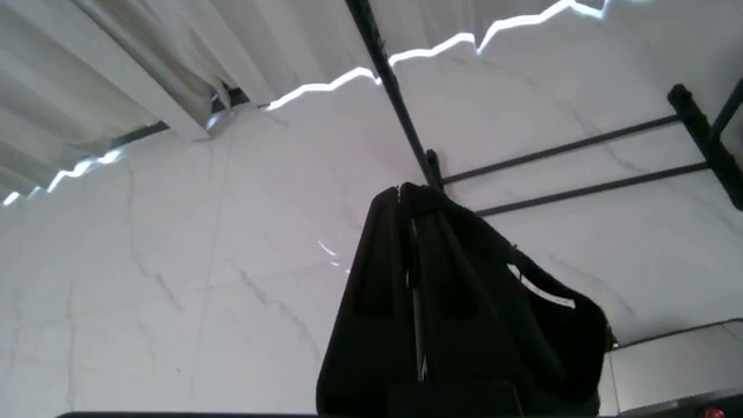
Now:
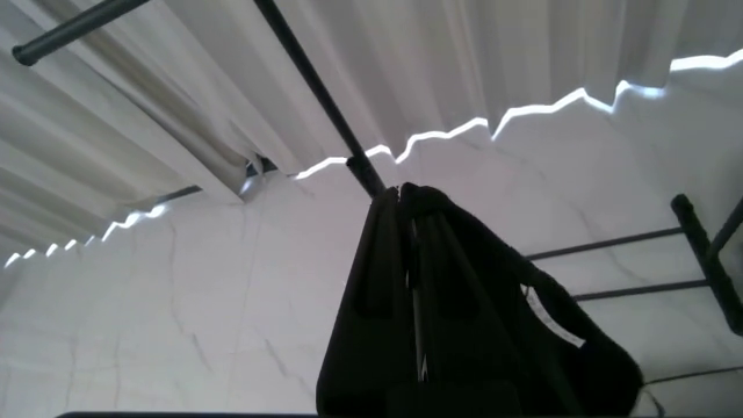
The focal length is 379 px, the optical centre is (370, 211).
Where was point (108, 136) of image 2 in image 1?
[47, 55]
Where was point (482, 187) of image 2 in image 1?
[469, 99]
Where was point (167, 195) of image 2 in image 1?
[123, 137]
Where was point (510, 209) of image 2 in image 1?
[500, 117]
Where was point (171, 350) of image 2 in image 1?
[133, 293]
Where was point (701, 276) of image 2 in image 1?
[701, 159]
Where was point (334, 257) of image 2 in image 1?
[314, 181]
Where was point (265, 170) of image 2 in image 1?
[233, 103]
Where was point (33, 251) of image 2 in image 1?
out of view
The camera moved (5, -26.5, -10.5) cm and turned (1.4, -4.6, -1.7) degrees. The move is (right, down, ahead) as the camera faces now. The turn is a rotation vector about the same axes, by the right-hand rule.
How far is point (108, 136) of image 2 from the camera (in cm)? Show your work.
Match in image 1: (47, 55)
Lens distortion: small
Without the rotation = (47, 55) rotated by (-1.4, 4.6, 1.7) degrees = (103, 66)
Disparity in y = 66 - 136 = -70 px
Pixels from centre = 66 - 211 = -145 px
Depth = (focal length * move down - pixels from centre * move ahead) / disparity = (379 * (-26.5) - (-145) * (-10.5)) / (-70) = (-10043.5 - 1522.5) / (-70) = -11566 / (-70) = 165.2 cm
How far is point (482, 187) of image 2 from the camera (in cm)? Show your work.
Match in image 1: (469, 99)
Lens distortion: small
Without the rotation = (469, 99) rotated by (-1.4, 4.6, 1.7) degrees = (505, 110)
Disparity in y = 110 - 187 = -77 px
Pixels from centre = 110 - 211 = -101 px
Depth = (focal length * move down - pixels from centre * move ahead) / disparity = (379 * (-26.5) - (-101) * (-10.5)) / (-77) = (-10043.5 - 1060.5) / (-77) = -11104 / (-77) = 144.2 cm
